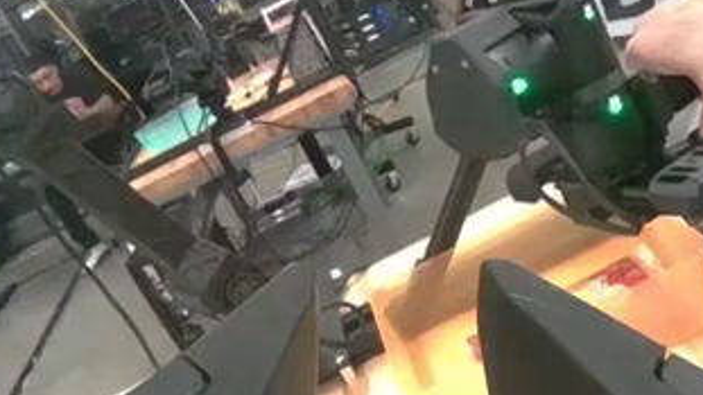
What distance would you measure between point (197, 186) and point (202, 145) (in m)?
0.127

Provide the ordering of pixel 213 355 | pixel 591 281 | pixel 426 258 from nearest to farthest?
1. pixel 213 355
2. pixel 591 281
3. pixel 426 258

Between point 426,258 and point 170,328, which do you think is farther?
point 170,328

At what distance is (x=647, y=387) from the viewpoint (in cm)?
6.8

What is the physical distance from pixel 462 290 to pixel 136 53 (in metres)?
3.886

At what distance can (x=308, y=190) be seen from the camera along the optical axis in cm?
339.9

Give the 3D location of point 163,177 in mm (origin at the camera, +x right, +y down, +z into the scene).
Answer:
(-544, -60, 2114)

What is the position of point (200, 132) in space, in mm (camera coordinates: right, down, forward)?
(-455, -198, 2185)

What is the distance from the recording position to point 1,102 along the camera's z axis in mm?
564

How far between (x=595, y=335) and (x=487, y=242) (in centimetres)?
63.7

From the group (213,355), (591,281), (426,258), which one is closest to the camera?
(213,355)

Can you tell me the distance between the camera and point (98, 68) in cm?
425.2

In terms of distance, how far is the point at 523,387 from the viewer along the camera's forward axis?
89mm

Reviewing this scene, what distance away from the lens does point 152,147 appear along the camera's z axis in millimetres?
2358

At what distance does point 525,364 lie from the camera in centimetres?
8.7

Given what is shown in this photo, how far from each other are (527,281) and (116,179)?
0.591m

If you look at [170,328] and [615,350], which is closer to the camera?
[615,350]

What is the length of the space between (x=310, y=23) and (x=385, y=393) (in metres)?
1.660

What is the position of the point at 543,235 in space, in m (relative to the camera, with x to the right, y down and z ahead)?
(0.183, 0.036, 0.704)

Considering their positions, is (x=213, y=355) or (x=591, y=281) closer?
(x=213, y=355)

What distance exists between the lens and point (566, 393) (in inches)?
3.04

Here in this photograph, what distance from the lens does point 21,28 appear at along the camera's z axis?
4129mm

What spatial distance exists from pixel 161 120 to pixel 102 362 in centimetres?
141.7
